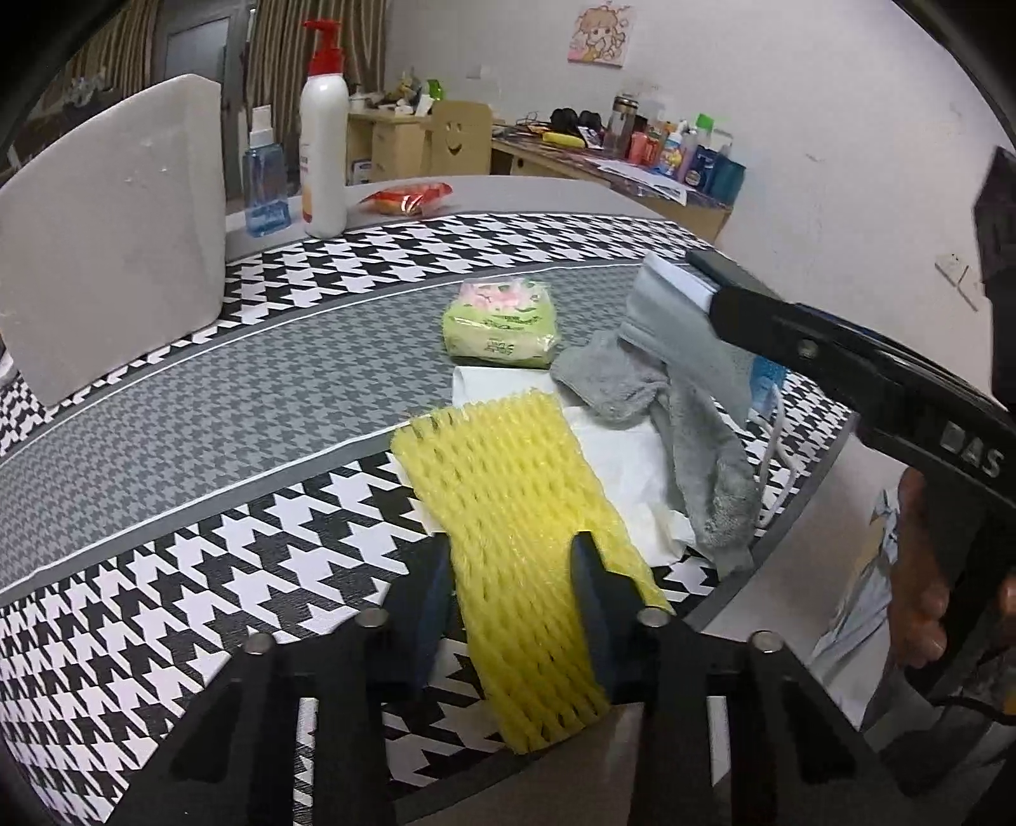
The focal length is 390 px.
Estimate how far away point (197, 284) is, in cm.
15.9
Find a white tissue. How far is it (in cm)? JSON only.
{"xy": [623, 458], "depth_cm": 16.3}
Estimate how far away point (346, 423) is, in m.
0.16
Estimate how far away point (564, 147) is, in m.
0.86
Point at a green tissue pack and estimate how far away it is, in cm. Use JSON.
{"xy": [502, 324], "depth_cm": 19.0}
